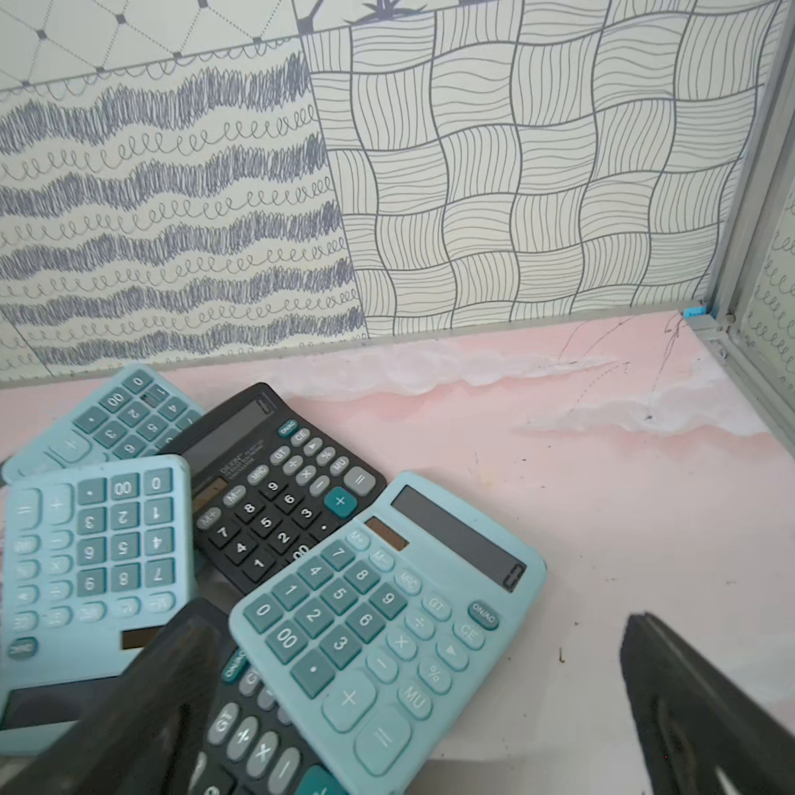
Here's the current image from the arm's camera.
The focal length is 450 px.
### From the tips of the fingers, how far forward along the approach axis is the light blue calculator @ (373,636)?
9.1cm

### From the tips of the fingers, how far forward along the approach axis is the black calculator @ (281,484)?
20.2cm

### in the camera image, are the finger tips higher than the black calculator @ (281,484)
no

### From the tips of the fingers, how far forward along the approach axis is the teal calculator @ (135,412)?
24.2cm

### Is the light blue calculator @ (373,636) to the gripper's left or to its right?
left

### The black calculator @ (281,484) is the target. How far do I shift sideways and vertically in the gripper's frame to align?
left: 10.0cm and down: 11.8cm

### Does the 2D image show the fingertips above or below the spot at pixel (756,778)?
above

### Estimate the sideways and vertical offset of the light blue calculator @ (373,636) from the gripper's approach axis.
left: 2.2cm and down: 12.3cm

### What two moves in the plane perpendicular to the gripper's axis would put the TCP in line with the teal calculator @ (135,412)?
left: 22.2cm and down: 8.5cm

